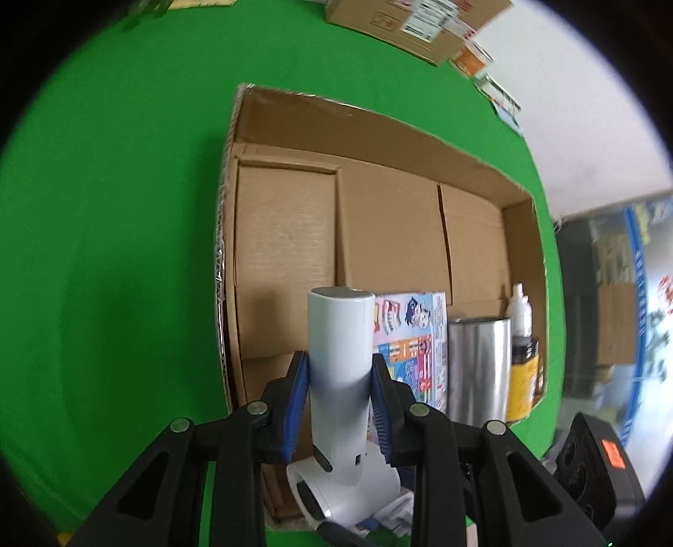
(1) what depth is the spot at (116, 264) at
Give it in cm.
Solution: Maybe 15.3 cm.
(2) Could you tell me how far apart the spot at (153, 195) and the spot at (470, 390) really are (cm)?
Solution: About 33.9 cm.
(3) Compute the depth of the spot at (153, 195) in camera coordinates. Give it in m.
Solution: It's 0.169 m away.
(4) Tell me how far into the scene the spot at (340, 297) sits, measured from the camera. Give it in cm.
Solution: Close to 10.5 cm.
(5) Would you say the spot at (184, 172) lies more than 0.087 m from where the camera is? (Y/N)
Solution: Y
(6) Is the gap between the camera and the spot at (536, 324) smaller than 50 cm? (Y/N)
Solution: Y
